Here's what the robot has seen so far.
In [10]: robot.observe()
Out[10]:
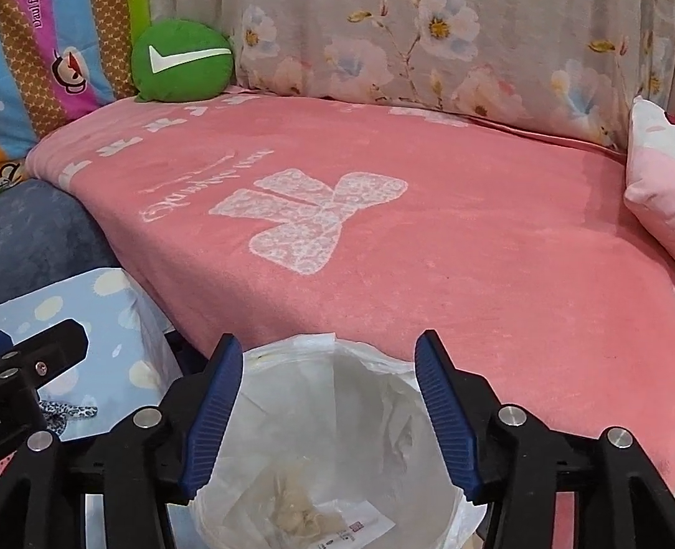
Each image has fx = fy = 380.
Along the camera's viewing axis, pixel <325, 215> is 20.7 inches out.
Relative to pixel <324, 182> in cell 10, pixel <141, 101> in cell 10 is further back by 17.7 inches.
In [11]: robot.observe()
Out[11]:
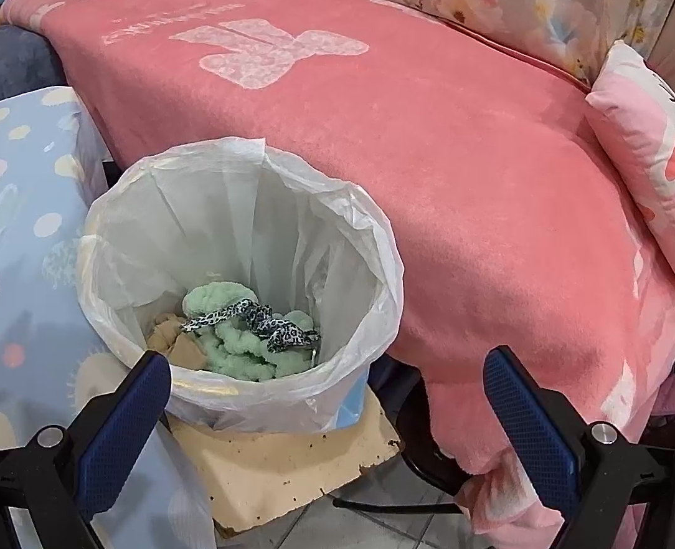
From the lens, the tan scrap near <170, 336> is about 15.0 inches away.
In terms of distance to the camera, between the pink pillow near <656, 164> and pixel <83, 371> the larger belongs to the pink pillow near <656, 164>.
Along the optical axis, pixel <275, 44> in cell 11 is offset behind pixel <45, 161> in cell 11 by 6.6 inches.
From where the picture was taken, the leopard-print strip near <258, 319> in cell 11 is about 15.7 inches away.
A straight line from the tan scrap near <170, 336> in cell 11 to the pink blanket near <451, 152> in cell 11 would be 14.0 inches long.
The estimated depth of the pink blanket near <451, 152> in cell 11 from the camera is 15.0 inches.
